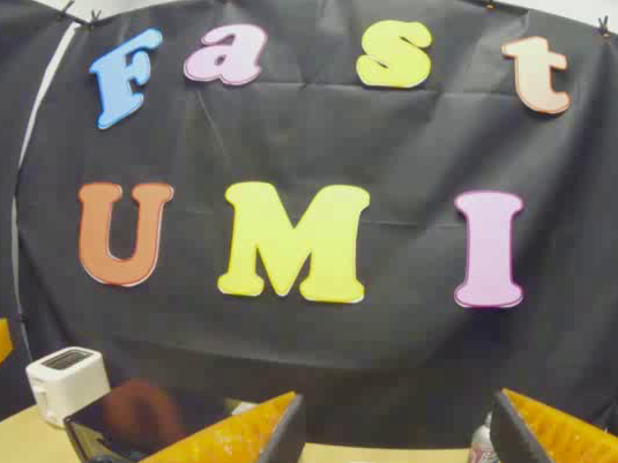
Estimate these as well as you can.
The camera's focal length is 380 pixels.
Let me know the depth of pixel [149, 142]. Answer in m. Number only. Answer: 0.932
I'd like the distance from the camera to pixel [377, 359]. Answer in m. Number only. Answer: 0.788
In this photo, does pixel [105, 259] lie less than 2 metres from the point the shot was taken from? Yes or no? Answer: yes
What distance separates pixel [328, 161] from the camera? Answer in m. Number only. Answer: 0.857
